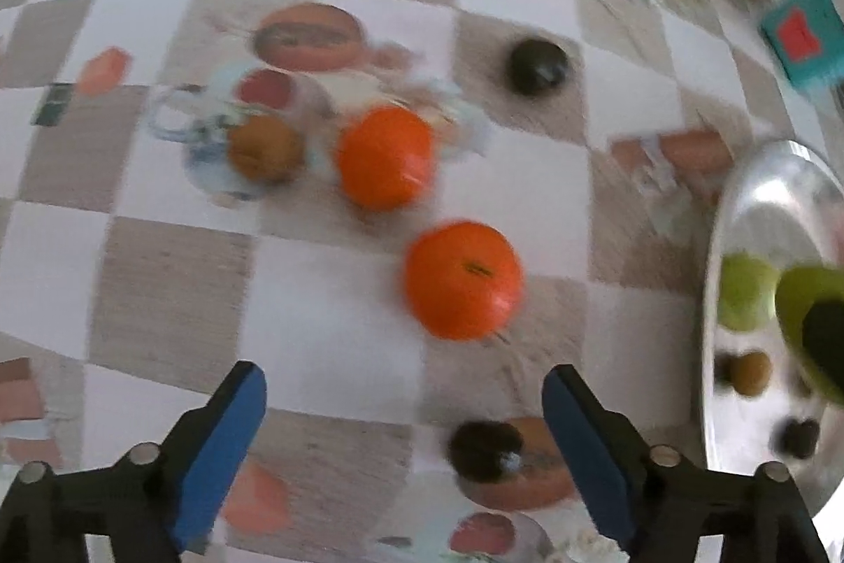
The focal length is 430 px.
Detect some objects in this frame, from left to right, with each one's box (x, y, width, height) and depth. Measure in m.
black olive: [448, 421, 76, 62], 0.130 m
black olive: [506, 38, 64, 59], 0.161 m
green fruit: [717, 252, 61, 80], 0.140 m

